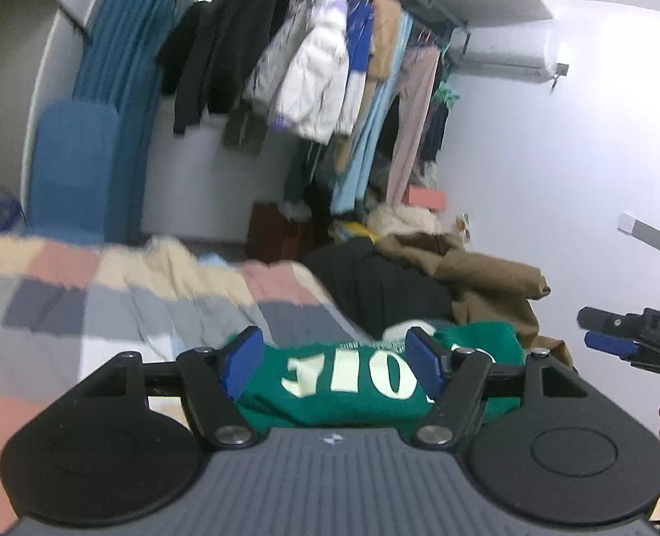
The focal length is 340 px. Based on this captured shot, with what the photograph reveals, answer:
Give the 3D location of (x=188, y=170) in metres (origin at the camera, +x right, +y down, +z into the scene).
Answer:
(-1.005, -0.678, 2.209)

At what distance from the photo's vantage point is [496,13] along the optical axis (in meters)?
1.786

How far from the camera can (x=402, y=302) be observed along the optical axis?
0.747 m

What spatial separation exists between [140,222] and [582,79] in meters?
3.074

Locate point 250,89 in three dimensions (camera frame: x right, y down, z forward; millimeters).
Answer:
(-412, -912, 1559)

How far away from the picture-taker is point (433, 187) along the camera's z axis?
233.3 centimetres

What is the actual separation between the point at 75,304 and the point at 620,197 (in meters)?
2.314

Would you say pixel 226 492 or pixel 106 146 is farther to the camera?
pixel 106 146

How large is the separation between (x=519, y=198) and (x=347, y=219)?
1.119 meters

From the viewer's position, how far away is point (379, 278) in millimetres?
821

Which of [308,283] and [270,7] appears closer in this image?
[308,283]

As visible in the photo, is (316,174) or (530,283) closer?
(530,283)

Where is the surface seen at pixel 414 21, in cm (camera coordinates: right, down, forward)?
(52.8, -153.9, 169.3)

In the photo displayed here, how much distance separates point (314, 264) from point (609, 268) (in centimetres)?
164.7

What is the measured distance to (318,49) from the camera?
125.4 centimetres

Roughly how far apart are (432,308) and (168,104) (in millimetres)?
2120

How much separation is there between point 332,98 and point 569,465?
1.553 metres

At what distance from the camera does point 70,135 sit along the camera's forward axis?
1.017 metres

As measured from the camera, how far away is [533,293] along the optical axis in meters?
0.643

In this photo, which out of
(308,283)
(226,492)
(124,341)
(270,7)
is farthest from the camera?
(270,7)

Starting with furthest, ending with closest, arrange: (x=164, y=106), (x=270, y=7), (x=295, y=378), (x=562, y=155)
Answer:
(x=164, y=106)
(x=562, y=155)
(x=270, y=7)
(x=295, y=378)

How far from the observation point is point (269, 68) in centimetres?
150.8

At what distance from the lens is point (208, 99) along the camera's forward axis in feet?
4.044
